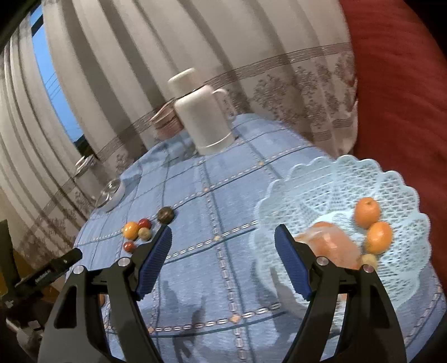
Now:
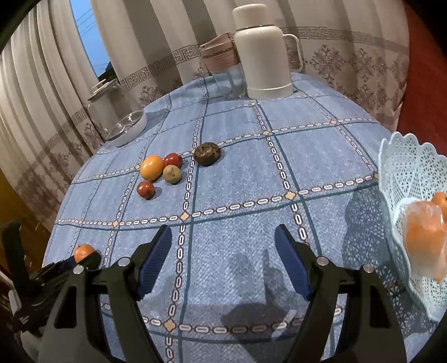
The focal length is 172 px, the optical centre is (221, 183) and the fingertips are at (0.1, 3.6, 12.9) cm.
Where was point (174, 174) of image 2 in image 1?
[146, 234]
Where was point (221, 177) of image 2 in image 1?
[175, 231]
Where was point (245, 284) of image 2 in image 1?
[190, 299]
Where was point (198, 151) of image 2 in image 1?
[158, 215]
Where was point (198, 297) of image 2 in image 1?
[165, 310]
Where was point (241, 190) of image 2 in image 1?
[187, 239]
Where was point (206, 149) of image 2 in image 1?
[163, 213]
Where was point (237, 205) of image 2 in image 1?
[184, 250]
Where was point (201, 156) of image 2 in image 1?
[161, 218]
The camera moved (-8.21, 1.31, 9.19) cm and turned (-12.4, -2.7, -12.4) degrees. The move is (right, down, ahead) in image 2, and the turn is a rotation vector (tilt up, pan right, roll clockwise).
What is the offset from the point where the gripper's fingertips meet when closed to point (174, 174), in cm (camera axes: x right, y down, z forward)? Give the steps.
Same point in image 1: (146, 234)
Lens distortion: too large to triangulate
Estimated depth: about 24.2 cm
Right of the camera: about -6.8 cm
Down from the camera: about -1.3 cm
From the fingertips = (right, down, depth) - fingertips = (-6.8, -1.3, 24.2) - (0.1, 3.6, 12.9) = (-6.9, -4.9, 11.3) cm
If I closed now, would that point be between the fingertips? no
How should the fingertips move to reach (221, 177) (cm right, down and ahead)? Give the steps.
Same point in image 1: (175, 231)
Lens distortion: too large to triangulate
Estimated depth: about 23.1 cm
Right of the camera = (x - centre x) * depth / focal length = (221 - 221) * 23.1 / 172 = 0.0 cm
Down from the camera = (y - centre y) * depth / focal length = (177 - 183) * 23.1 / 172 = -0.8 cm
From the fingertips = (right, down, depth) - fingertips = (0.0, -0.8, 23.1) - (0.1, 3.6, 12.9) = (-0.1, -4.4, 10.2) cm
If I closed now, would that point be between the fingertips? no
